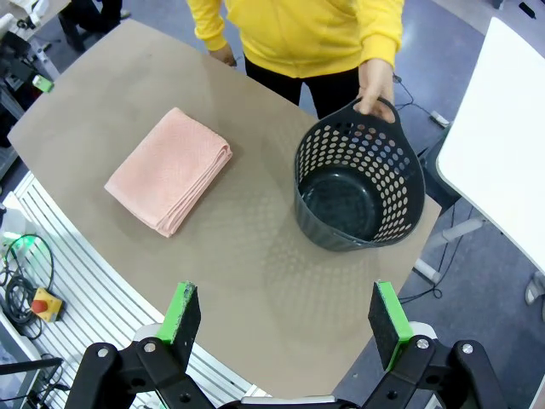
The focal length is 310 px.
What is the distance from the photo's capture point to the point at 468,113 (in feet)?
2.681

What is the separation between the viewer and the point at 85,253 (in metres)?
0.766

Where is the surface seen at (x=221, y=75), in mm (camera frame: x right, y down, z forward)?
(-144, -374, 793)

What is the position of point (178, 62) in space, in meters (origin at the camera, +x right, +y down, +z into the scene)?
(-0.280, -0.433, 0.805)

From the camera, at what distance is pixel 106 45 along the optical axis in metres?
0.829

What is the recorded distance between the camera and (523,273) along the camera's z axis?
1.568 metres

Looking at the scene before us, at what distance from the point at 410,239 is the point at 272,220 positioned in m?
0.331

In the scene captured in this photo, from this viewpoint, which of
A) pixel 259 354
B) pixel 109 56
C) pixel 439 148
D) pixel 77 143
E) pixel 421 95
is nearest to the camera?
pixel 259 354

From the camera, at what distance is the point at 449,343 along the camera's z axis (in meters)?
1.428

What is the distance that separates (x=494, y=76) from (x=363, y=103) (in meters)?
0.867

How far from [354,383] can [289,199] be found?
3.923 feet

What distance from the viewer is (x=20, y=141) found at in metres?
0.712

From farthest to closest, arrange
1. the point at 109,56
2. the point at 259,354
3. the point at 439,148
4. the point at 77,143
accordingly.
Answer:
1. the point at 439,148
2. the point at 109,56
3. the point at 77,143
4. the point at 259,354

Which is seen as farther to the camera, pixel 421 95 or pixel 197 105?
pixel 421 95

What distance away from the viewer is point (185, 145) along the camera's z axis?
65.7cm

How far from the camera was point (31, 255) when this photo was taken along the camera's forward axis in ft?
2.461

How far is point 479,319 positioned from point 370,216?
4.724ft

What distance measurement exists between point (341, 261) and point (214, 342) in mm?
323

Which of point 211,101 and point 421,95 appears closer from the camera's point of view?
point 211,101

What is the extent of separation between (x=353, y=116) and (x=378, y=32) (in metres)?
0.173

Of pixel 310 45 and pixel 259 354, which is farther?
pixel 310 45

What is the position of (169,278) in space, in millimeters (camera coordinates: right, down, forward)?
(-226, 147, 629)

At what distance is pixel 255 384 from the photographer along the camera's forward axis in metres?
0.571
